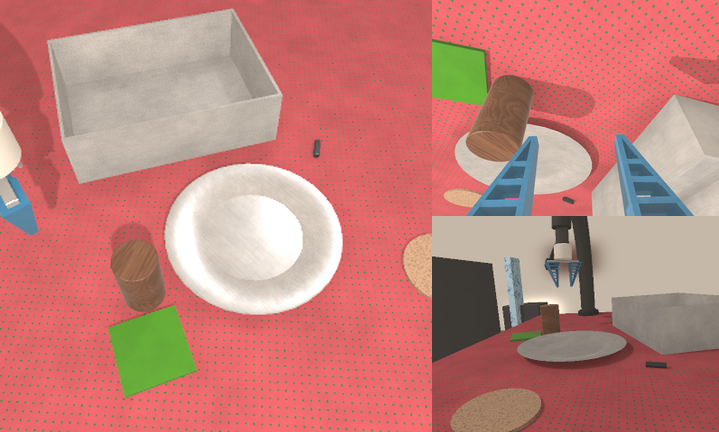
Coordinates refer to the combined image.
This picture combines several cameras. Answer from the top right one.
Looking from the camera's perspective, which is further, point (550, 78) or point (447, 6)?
point (550, 78)

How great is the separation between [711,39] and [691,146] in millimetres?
111

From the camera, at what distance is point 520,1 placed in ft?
0.612

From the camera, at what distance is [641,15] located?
194mm

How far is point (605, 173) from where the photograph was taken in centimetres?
40.6

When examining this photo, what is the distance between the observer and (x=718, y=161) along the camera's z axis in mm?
367

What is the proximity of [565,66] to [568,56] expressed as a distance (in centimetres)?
1.3

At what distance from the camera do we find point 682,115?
0.784 feet

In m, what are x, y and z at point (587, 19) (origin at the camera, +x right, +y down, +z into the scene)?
(0.012, -0.084, 0.198)

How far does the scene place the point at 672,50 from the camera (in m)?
0.219

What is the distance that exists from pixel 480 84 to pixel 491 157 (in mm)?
91

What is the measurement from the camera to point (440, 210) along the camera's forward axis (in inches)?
22.05

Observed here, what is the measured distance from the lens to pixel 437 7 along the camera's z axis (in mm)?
191

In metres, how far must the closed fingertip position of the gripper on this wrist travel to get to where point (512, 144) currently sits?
0.102

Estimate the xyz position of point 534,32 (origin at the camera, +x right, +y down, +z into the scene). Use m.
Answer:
(-0.041, -0.075, 0.207)

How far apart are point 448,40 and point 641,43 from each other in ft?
0.655

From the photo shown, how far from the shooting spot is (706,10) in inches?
7.51

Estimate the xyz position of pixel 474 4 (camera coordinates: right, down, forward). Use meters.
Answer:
(-0.092, -0.094, 0.189)

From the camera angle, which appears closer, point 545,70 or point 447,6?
point 447,6

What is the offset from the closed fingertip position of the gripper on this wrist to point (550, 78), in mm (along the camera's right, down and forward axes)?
(-30, -53, 131)

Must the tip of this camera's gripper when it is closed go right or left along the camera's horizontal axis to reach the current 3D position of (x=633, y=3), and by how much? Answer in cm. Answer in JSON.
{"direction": "right", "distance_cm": 5.2}

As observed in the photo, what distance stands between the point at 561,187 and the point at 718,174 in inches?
12.12

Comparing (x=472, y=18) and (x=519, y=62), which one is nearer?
(x=472, y=18)

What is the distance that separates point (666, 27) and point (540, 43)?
4.96 inches
